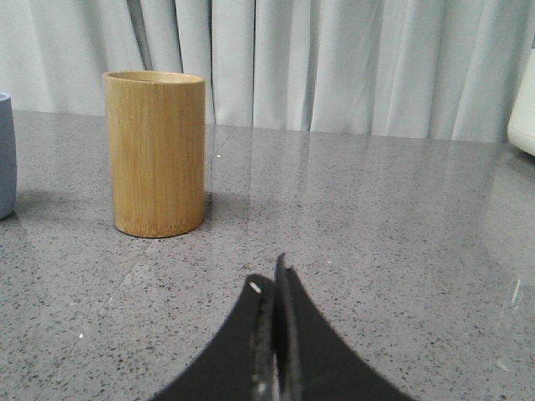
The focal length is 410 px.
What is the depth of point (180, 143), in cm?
33.0
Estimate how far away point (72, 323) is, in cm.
24.8
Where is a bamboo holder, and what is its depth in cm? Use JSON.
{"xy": [155, 109], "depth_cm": 31.2}
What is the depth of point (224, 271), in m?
0.307
